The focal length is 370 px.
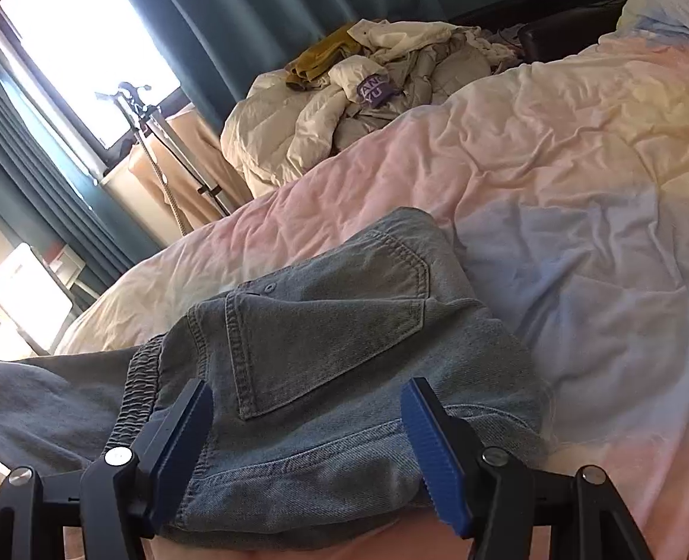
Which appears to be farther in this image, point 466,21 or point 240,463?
point 466,21

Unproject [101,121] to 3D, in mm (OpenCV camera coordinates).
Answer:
(-1178, -809, 1383)

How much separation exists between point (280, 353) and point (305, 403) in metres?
0.042

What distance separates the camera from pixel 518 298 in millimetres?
248

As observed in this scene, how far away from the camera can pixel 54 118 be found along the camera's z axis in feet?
4.040

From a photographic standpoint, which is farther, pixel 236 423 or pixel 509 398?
pixel 236 423

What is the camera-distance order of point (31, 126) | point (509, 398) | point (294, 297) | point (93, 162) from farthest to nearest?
point (93, 162)
point (31, 126)
point (294, 297)
point (509, 398)

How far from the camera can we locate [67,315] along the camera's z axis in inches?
46.15

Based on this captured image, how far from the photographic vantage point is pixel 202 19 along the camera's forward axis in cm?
106.0

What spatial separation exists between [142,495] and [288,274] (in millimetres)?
254

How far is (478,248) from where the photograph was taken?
308 mm

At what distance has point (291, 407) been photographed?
23.1 centimetres

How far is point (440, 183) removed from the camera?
39.0cm

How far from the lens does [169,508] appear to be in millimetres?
64

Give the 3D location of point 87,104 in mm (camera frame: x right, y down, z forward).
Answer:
(-1235, -889, 1306)

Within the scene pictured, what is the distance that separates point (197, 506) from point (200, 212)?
4.978 feet

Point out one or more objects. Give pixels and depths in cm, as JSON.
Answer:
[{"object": "bed", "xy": [593, 258], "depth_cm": 24.3}]

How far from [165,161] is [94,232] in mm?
636
